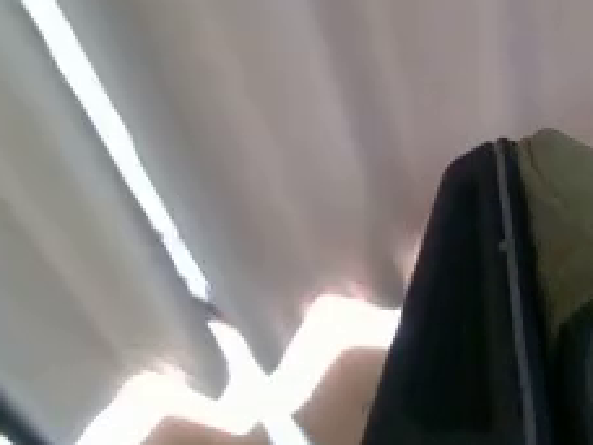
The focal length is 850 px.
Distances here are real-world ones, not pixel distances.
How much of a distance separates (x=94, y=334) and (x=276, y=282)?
0.214 m

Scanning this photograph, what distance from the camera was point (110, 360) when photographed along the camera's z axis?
3.490 ft

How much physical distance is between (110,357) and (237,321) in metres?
0.166

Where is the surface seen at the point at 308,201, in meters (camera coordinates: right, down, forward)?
(0.016, -0.024, 0.943)

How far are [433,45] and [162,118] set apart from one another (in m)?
0.272

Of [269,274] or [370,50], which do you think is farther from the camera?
[269,274]

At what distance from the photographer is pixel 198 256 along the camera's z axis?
3.036ft

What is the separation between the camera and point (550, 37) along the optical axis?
2.881 ft

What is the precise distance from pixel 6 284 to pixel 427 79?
47.8cm

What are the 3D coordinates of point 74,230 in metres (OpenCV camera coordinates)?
(-0.213, 0.007, 0.885)

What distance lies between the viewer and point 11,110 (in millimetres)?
768

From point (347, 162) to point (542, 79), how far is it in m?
0.242

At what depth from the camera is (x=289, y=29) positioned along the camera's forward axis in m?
0.770

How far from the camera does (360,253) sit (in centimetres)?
101.1

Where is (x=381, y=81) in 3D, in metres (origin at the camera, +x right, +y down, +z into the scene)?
(0.088, -0.145, 0.860)

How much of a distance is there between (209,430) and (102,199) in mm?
379

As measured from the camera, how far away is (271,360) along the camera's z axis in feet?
3.545

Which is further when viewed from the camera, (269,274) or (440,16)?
(269,274)

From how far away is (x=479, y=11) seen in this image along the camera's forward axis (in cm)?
80.7

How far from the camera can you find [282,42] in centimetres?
78.3
